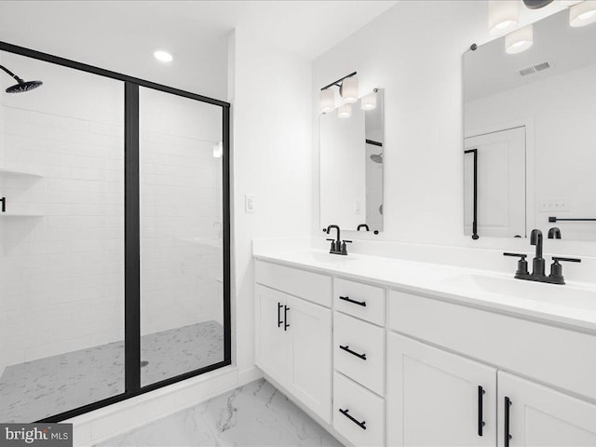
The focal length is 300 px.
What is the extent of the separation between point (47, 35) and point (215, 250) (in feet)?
6.08

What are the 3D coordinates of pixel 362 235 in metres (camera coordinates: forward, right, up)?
(2.03, 0.44, -0.08)

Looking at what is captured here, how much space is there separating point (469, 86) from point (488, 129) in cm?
25

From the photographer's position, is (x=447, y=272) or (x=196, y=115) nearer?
(x=447, y=272)

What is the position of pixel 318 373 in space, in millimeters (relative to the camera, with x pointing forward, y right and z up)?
(1498, 106, -762)

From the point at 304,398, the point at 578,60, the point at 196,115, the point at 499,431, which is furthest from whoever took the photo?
the point at 196,115

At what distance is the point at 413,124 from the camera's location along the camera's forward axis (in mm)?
1726

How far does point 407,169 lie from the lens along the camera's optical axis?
176 centimetres

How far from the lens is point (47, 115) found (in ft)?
6.38

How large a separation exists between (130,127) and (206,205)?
639 mm

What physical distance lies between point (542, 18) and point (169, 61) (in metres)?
2.44

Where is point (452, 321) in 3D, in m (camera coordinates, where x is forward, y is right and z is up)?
(0.98, 0.51, -0.32)

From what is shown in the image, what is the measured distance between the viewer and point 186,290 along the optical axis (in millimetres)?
2152

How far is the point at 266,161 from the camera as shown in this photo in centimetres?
216

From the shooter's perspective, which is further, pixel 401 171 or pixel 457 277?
pixel 401 171

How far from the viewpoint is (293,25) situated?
2.00m

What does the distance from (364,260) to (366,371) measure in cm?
71

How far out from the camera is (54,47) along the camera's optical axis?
2.15 meters

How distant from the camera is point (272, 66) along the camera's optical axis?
220 cm

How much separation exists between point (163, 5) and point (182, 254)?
157 cm

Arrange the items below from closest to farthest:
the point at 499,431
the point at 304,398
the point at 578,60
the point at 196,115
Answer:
the point at 499,431, the point at 578,60, the point at 304,398, the point at 196,115

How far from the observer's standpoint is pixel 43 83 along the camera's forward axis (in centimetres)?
184
